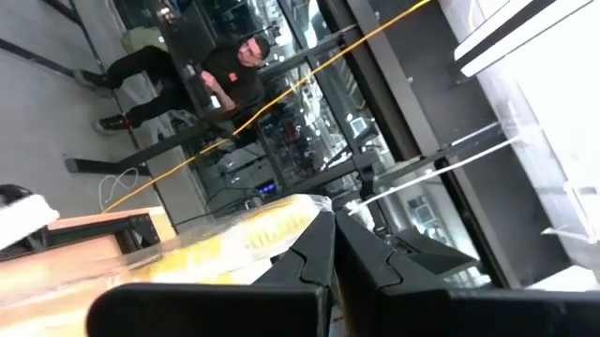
depth of point <328, 82>
Report lengths in m. Answer: Approx. 3.49 metres.
How far away from the viewer does point <398, 274> sit (m)? Answer: Approx. 0.06 metres.
Point <233, 305>: more than 0.09 metres from the lens or not? Yes or no? Answer: No.
Distance of point <517, 254> relative to point <328, 82> (m)? Answer: Approx. 2.70 metres.
